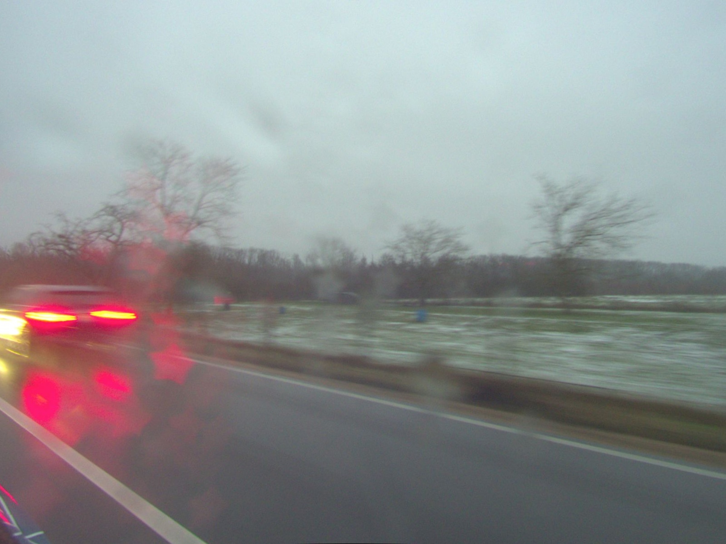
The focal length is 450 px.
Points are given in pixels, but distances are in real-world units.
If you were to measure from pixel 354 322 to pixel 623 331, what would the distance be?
50.5 feet

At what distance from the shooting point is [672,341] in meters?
19.3

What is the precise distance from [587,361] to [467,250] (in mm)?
34185

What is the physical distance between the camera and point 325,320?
32037 millimetres

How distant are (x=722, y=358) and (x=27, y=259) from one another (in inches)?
3592

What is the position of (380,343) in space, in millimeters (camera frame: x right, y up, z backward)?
(726, -2870, -18681)

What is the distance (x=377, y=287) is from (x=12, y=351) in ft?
215

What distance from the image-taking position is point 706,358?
14895mm

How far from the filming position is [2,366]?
8.30 meters

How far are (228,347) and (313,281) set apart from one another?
54842 millimetres

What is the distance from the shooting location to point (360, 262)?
5722 centimetres

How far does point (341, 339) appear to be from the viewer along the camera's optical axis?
2025cm

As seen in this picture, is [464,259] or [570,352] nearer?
[570,352]

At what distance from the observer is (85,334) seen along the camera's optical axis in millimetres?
7705

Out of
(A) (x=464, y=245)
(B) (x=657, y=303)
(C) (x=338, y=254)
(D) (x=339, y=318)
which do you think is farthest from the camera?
(C) (x=338, y=254)

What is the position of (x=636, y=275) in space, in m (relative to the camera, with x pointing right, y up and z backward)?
(20.58, -0.29, -34.35)

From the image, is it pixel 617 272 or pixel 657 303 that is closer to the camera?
pixel 617 272

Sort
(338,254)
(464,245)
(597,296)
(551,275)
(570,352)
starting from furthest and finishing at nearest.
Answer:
(338,254) > (464,245) > (551,275) > (597,296) > (570,352)

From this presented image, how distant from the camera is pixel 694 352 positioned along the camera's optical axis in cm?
1642

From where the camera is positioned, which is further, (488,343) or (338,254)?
(338,254)

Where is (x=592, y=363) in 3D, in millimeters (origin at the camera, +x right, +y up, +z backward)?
(6883, -2682, -13697)

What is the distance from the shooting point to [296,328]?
25617 millimetres

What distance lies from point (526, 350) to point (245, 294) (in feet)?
178
